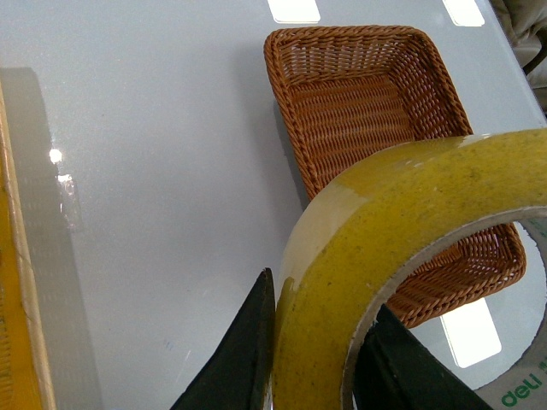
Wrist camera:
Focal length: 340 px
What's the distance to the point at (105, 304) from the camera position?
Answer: Around 12.2 inches.
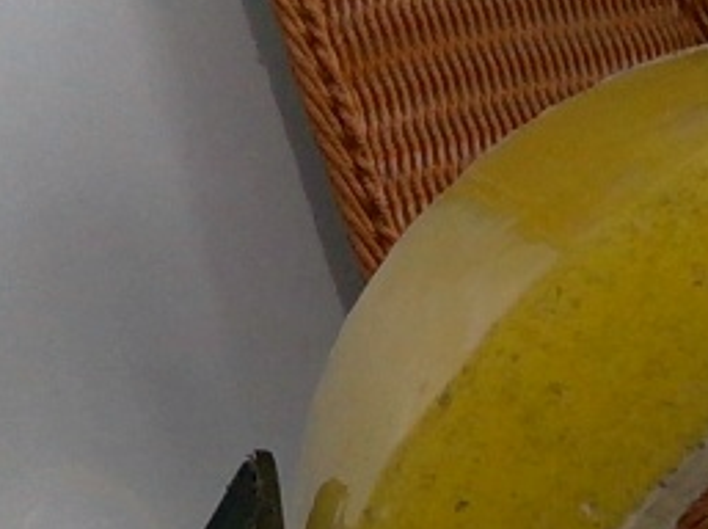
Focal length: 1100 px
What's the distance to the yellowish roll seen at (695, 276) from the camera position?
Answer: Around 2.7 inches.
